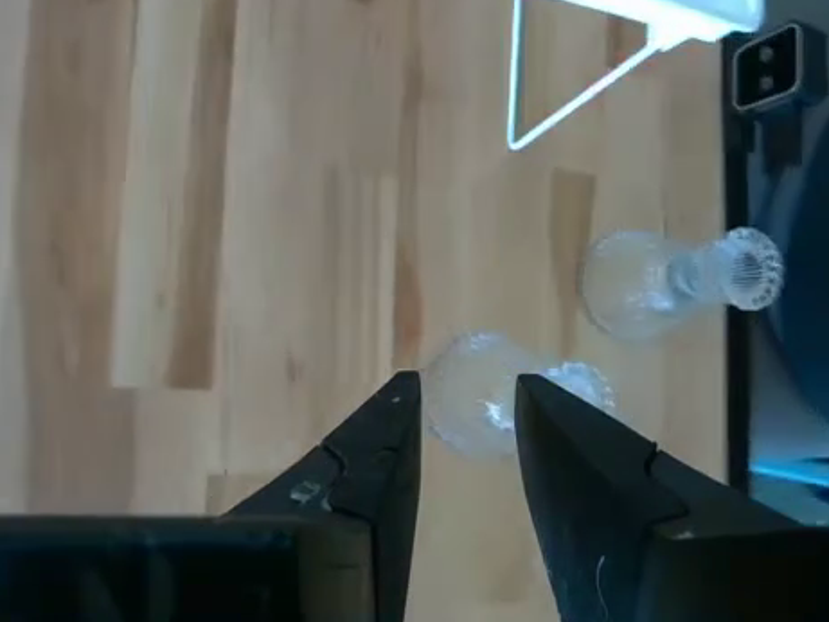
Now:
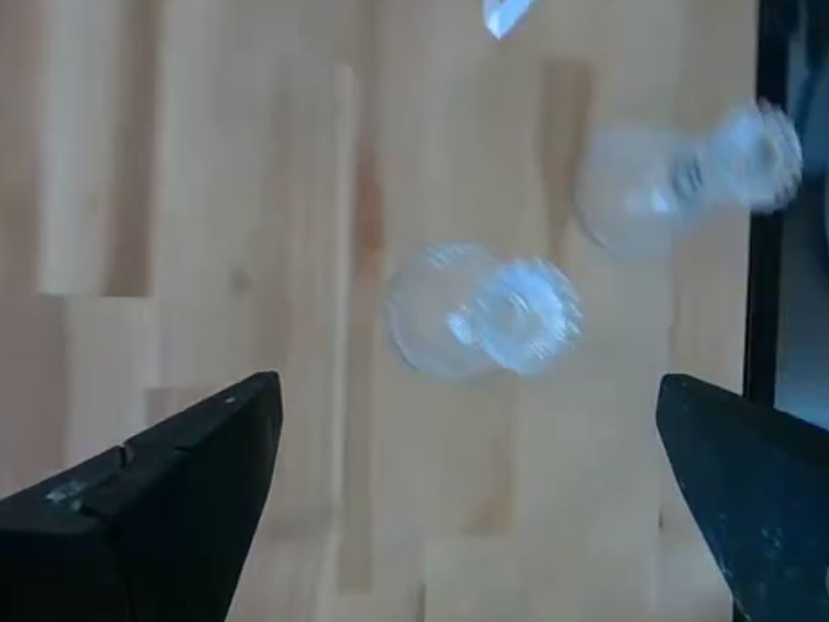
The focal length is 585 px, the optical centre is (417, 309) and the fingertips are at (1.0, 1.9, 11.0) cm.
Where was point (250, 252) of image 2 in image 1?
[303, 343]
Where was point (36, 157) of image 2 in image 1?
[112, 260]
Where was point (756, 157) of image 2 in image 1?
[742, 266]
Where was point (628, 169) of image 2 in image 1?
[629, 268]
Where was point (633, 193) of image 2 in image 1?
[634, 288]
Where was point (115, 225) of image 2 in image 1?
[182, 321]
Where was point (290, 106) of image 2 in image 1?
[339, 210]
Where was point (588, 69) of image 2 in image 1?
[591, 178]
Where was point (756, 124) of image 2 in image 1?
[745, 243]
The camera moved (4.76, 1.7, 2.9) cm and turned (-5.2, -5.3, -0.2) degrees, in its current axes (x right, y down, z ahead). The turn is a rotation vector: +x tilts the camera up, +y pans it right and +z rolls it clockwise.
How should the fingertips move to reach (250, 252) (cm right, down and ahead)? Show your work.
In image 1: (303, 343)
Lens distortion: small
Without the rotation = (303, 343) rotated by (5.2, 5.3, 0.2) degrees = (358, 289)
Parallax in x = 358 - 250 = 108 px
Pixels from centre = 358 - 417 = -59 px
Depth = (focal length * move right - pixels from centre * move ahead) / parallax = (585 * 4.76 - (-59) * 2.9) / 108 = (2784.6 - (-171.1)) / 108 = 2955.7 / 108 = 27.4 cm
Right of the camera = (x - centre x) * depth / focal length = (250 - 417) * 27.4 / 585 = -7.8 cm
Down from the camera = (y - centre y) * depth / focal length = (252 - 309) * 27.4 / 585 = -2.7 cm
Offset = (right, down, depth) - fingertips = (-7.8, -2.7, 27.4) - (1.0, 1.9, 11.0) = (-8.8, -4.6, 16.4) cm
If I closed now, would that point be between the fingertips? no
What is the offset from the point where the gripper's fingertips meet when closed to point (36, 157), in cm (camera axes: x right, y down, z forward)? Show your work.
In image 1: (112, 260)
Lens distortion: small
Without the rotation = (112, 260) rotated by (5.2, 5.3, 0.2) degrees = (175, 208)
Parallax in x = 175 - 36 = 139 px
Pixels from centre = 175 - 417 = -242 px
Depth = (focal length * move right - pixels from centre * move ahead) / parallax = (585 * 4.76 - (-242) * 2.9) / 139 = (2784.6 - (-701.8)) / 139 = 3486.4 / 139 = 25.1 cm
Right of the camera ≈ -16.6 cm
Down from the camera ≈ -6.6 cm
Offset = (right, down, depth) - fingertips = (-16.6, -6.6, 25.1) - (1.0, 1.9, 11.0) = (-17.6, -8.5, 14.1) cm
If I closed now, would that point be between the fingertips? no
